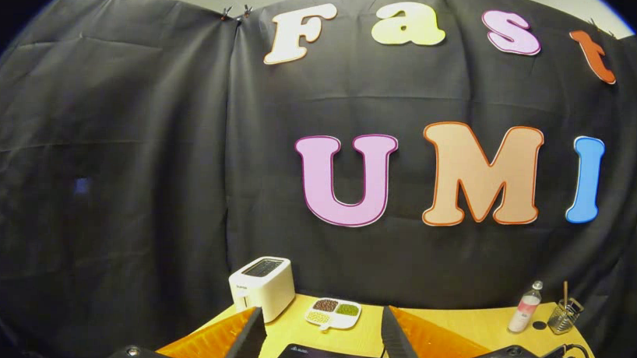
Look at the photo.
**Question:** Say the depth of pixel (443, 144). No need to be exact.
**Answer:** Depth: 22 inches.

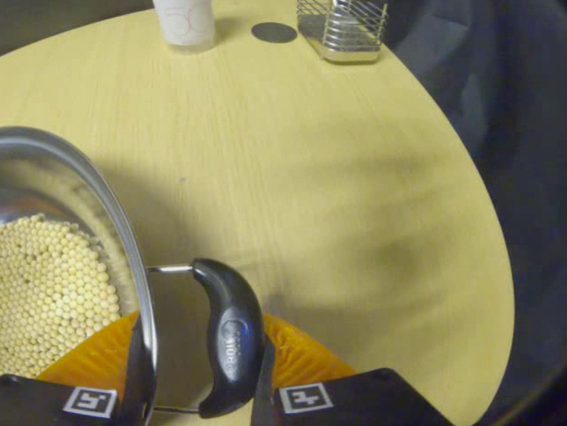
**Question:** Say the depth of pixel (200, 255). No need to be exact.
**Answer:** Depth: 8 inches.

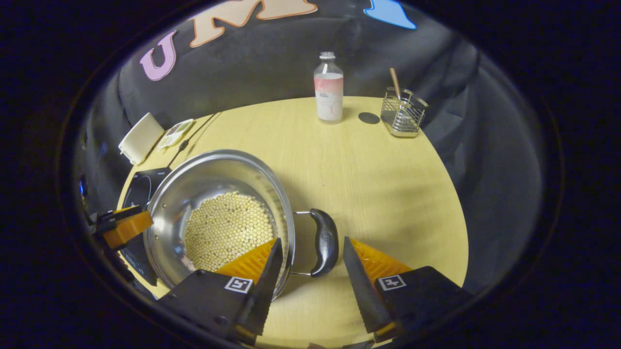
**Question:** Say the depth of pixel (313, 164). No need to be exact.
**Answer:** Depth: 11 inches.

